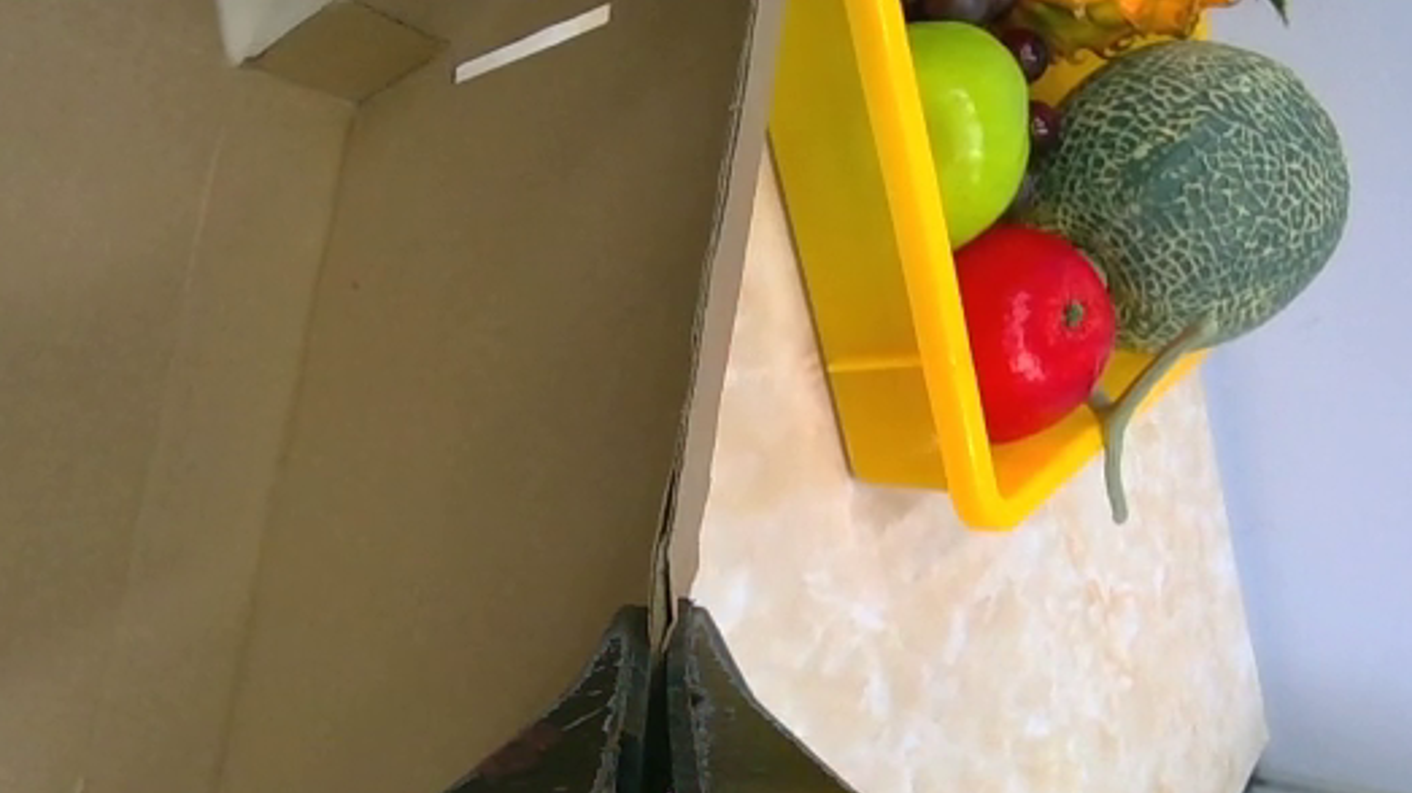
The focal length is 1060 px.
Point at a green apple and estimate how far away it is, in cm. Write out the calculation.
Location: (973, 87)
Endpoints: (959, 22), (999, 218)
Apparent size = √((999 - 959)² + (218 - 22)²) = 200 px
Physical size ≈ 6.2 cm
Depth = focal length × physical size / apparent size = 1060 × 6.2 / 200 = 32.9 cm
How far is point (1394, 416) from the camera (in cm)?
57.1
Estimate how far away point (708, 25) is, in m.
0.167
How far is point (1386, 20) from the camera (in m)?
0.484
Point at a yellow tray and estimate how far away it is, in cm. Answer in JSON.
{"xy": [854, 160], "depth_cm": 32.5}
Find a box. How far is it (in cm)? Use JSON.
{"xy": [271, 395], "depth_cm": 23.5}
